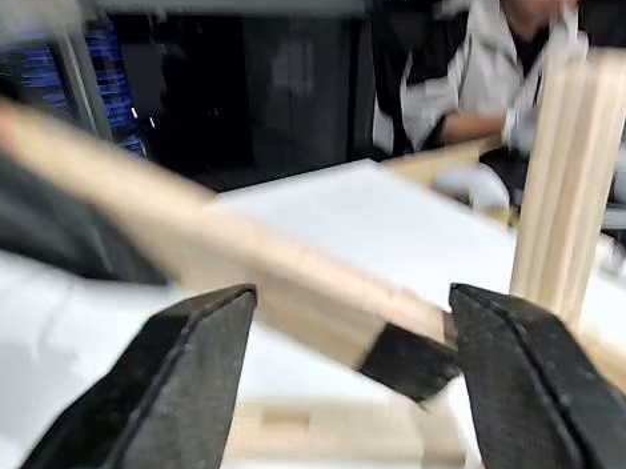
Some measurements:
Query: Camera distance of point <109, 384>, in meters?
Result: It's about 0.059 meters away.
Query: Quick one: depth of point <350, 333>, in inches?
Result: That's 4.7 inches.
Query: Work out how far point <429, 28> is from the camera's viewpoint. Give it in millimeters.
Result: Looks like 1022 millimeters.
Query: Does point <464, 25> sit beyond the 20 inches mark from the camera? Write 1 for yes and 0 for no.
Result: 1
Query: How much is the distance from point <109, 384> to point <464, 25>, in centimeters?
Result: Looks like 111.3 centimeters.
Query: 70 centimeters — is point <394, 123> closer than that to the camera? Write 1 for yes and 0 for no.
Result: 0
